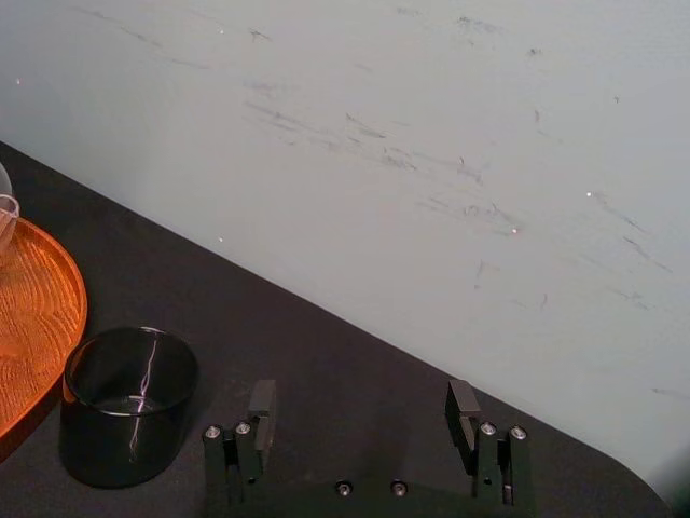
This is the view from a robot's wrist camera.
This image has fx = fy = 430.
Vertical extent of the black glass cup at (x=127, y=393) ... 5.5cm.
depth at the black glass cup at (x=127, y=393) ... 26.9cm.
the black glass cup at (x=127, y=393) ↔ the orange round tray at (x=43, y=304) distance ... 10.5cm.
